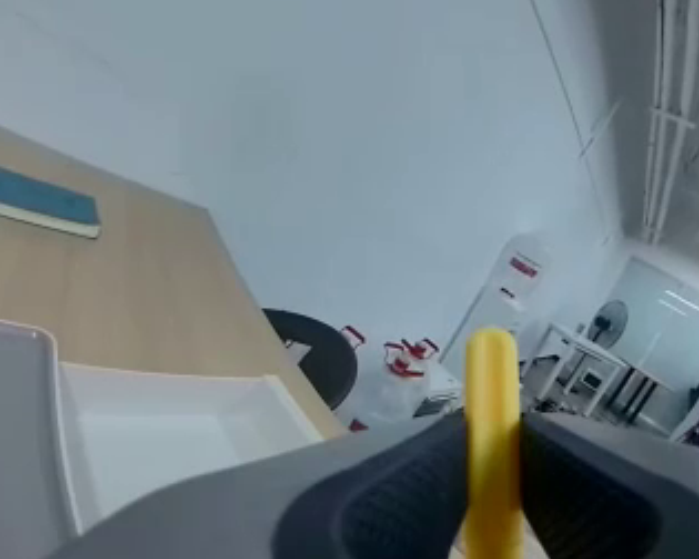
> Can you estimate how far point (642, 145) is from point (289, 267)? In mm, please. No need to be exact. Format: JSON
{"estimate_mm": 4077}
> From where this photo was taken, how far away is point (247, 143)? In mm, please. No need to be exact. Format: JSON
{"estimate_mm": 930}
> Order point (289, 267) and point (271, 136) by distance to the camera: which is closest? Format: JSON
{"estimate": "point (271, 136)"}
